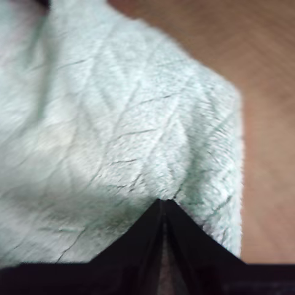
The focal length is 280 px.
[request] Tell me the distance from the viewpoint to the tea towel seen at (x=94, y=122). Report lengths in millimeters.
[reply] 148
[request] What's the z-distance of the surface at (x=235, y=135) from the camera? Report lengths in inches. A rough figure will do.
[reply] 5
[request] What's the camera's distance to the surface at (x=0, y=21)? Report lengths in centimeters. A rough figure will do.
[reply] 19
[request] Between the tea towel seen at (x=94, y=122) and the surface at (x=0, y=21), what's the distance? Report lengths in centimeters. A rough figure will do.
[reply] 11
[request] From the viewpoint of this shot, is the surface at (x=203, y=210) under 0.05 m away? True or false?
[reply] false
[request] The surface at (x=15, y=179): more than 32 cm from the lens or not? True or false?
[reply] false
